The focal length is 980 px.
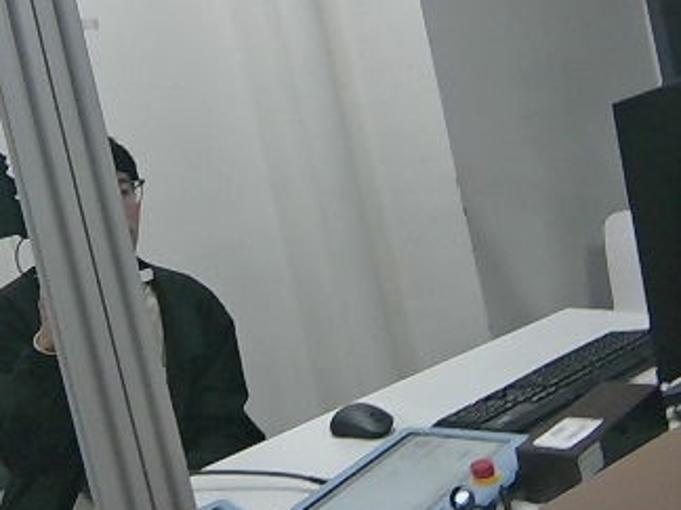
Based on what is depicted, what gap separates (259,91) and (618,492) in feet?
7.335

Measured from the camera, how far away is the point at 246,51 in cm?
297.1

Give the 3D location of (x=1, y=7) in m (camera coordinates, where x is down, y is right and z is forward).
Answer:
(-0.160, -0.219, 0.610)

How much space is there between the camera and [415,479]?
1237mm

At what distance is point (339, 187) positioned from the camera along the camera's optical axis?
9.344ft

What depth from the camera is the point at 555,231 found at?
2850 millimetres

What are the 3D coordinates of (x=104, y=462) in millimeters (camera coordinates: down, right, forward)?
(138, -158, 659)

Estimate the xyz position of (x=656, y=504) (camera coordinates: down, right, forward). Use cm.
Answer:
(21.8, 27.7, 89.7)

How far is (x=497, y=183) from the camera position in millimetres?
2711

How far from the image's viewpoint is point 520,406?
55.99 inches

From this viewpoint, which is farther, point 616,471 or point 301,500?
point 301,500

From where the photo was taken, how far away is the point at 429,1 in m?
2.565

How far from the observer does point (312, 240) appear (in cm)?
298.4

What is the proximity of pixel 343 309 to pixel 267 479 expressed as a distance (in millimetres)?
1562

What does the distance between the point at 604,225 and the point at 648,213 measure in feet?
6.428

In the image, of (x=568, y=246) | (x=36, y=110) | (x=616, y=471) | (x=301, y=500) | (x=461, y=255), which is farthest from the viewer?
(x=568, y=246)

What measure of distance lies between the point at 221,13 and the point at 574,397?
6.251 feet

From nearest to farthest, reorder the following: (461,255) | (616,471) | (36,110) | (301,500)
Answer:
(36,110), (616,471), (301,500), (461,255)

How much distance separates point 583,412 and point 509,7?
1768 millimetres

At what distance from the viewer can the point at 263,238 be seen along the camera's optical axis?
303.3cm

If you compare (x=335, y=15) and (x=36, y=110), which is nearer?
(x=36, y=110)

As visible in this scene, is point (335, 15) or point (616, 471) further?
point (335, 15)

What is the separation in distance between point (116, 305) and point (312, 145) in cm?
220.8
